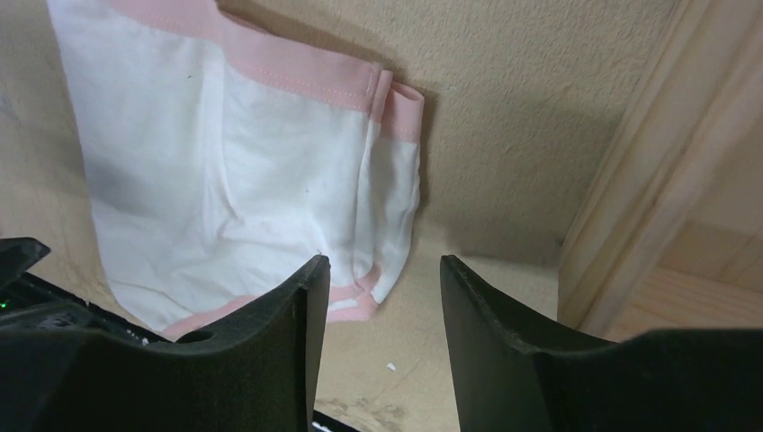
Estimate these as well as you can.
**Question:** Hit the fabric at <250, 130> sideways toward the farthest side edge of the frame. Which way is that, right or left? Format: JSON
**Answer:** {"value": "right"}

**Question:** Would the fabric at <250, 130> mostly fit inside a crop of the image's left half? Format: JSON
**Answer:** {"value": "yes"}

